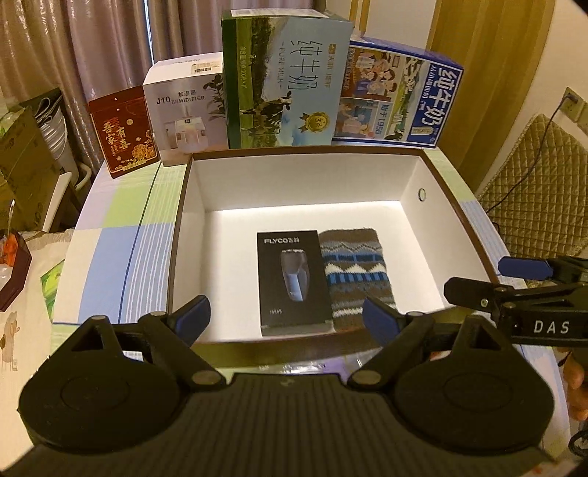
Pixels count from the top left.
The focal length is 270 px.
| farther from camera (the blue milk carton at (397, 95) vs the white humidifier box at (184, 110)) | blue milk carton |
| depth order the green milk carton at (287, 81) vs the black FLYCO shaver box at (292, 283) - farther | green milk carton |
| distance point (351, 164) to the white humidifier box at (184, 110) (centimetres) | 28.0 |
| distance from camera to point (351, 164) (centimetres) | 37.3 |
